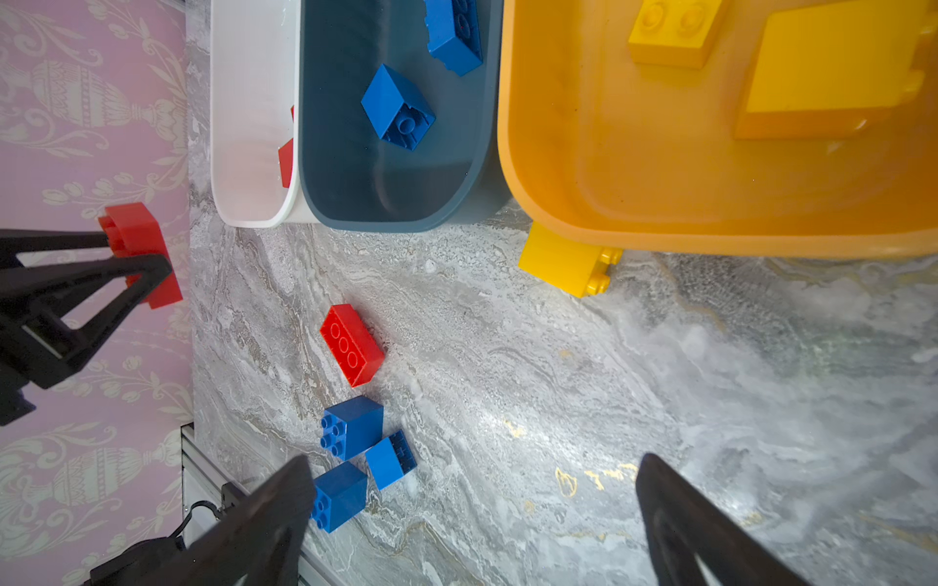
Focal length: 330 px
Input: If someone denied that the yellow brick @ column 675, row 29 is nearer the camera than the blue lego @ column 402, row 116, would they be wrong or right?
Output: Wrong.
Input: Sweeping across the picture rightward, which of the blue lego @ column 402, row 116 or the yellow brick @ column 675, row 29 gets touched first?
Output: The blue lego.
Input: Would moving the blue lego @ column 402, row 116 a bit to the right, as the camera sees it, bring it sideways closer to the yellow brick @ column 675, row 29?
Output: Yes.
